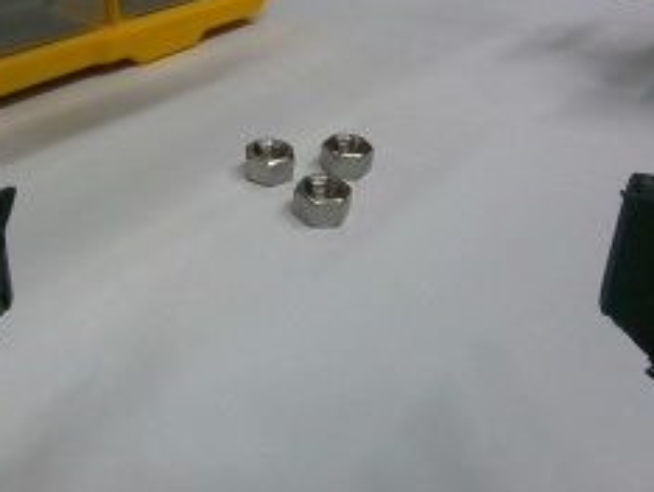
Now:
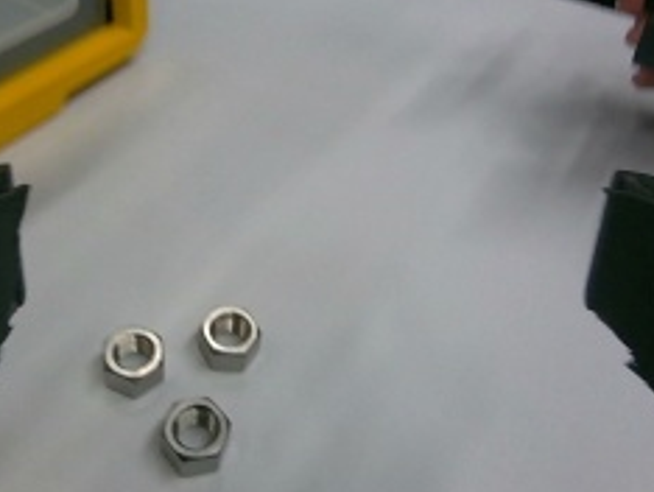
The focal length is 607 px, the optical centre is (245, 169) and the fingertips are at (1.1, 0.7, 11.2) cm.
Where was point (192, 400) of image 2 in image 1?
[320, 174]
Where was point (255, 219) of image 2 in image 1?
[364, 102]
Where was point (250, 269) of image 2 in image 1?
[362, 127]
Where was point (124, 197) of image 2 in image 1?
[252, 88]
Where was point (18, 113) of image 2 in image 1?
[167, 35]
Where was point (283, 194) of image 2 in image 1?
[386, 92]
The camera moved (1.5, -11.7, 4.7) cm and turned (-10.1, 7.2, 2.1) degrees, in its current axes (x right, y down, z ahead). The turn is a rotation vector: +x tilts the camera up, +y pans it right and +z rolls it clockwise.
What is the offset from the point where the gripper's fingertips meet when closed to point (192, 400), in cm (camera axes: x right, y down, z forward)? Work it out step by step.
In image 1: (320, 174)
Lens distortion: small
With the camera's turn undone = (320, 174) rotated by (10.1, -7.2, -2.1) degrees = (242, 65)
Shift in y = 65 - 400 = -335 px
Pixels from centre = 65 - 169 = -104 px
Depth = (focal length * move down - pixels from centre * move ahead) / shift = (607 * (-11.7) - (-104) * 4.7) / (-335) = (-7101.9 - (-488.8)) / (-335) = -6613.1 / (-335) = 19.7 cm
Right of the camera = (x - centre x) * depth / focal length = (192 - 245) * 19.7 / 607 = -1.7 cm
Down from the camera = (y - centre y) * depth / focal length = (400 - 169) * 19.7 / 607 = 7.5 cm
From the fingertips = (right, down, depth) - fingertips = (-1.7, 7.5, 19.7) - (1.1, 0.7, 11.2) = (-2.8, 6.8, 8.5) cm
Between the fingers? no
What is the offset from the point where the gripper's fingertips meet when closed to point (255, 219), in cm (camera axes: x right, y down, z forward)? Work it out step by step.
In image 1: (364, 102)
Lens distortion: small
With the camera's turn undone = (364, 102) rotated by (10.1, -7.2, -2.1) degrees = (284, -11)
Shift in y = -11 - 219 = -230 px
Pixels from centre = -11 - 169 = -180 px
Depth = (focal length * move down - pixels from centre * move ahead) / shift = (607 * (-11.7) - (-180) * 4.7) / (-230) = (-7101.9 - (-846)) / (-230) = -6255.9 / (-230) = 27.2 cm
Right of the camera = (x - centre x) * depth / focal length = (255 - 245) * 27.2 / 607 = 0.4 cm
Down from the camera = (y - centre y) * depth / focal length = (219 - 169) * 27.2 / 607 = 2.2 cm
From the fingertips = (right, down, depth) - fingertips = (0.4, 2.2, 27.2) - (1.1, 0.7, 11.2) = (-0.7, 1.5, 16.0) cm
Between the fingers? no
